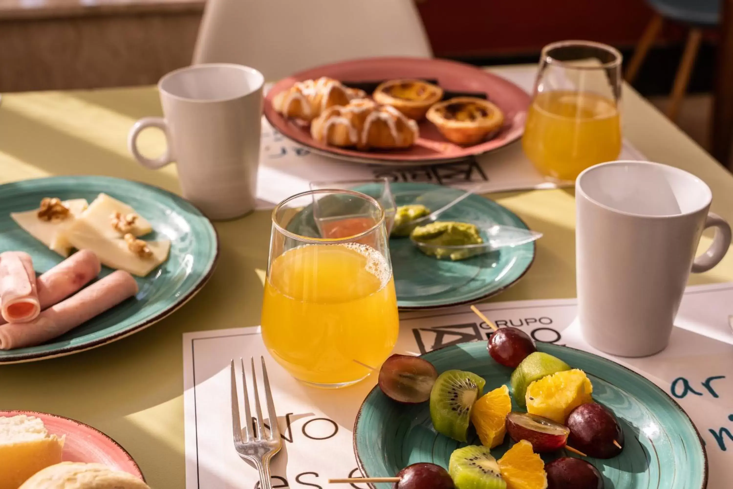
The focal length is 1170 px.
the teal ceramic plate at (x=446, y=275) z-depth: 84.8 cm
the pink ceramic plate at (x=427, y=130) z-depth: 107.7 cm
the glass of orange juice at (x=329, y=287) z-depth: 72.1 cm
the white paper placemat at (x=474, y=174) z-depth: 101.0 cm
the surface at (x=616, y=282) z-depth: 75.9 cm
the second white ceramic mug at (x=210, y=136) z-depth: 90.5 cm
